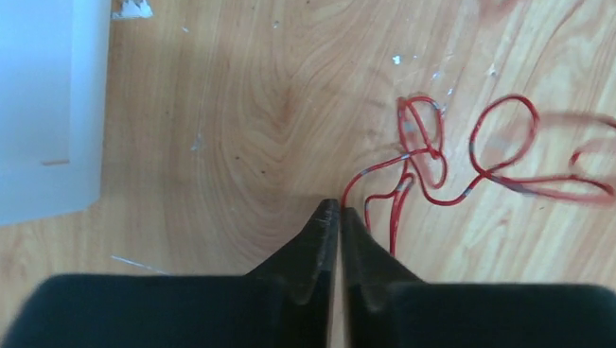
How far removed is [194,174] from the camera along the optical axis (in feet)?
0.494

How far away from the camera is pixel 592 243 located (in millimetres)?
154

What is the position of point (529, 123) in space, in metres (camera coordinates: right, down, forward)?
(0.079, -0.018, 0.139)

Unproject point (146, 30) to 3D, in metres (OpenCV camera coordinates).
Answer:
(-0.052, -0.046, 0.134)

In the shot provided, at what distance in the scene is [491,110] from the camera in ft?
0.452

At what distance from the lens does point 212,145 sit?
14.6 cm

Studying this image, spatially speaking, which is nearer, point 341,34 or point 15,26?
point 15,26

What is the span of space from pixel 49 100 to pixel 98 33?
0.068 feet

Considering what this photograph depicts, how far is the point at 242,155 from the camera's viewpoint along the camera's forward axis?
147mm

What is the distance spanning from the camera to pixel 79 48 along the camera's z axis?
104 mm

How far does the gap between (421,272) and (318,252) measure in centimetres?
7.9

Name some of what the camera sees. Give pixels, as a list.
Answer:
- red cable (500, 182)

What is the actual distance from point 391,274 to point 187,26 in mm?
101

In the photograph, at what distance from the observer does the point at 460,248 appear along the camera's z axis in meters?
0.156

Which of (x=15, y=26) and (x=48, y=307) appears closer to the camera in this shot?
(x=48, y=307)

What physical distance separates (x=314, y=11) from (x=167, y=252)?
10.4 centimetres

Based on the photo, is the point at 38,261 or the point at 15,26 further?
the point at 38,261

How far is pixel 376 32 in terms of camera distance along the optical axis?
0.431ft
